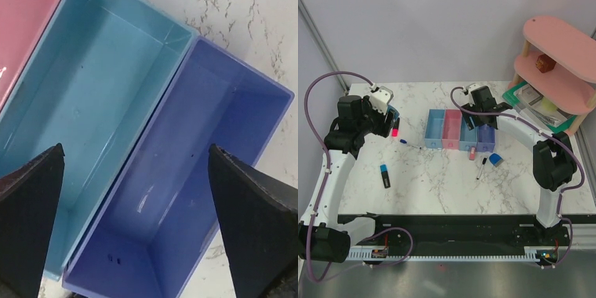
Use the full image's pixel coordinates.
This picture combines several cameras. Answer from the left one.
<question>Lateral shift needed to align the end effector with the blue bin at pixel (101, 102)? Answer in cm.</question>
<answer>2.7 centimeters left.</answer>
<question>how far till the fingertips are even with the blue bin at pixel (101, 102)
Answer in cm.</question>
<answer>8.2 centimeters.</answer>
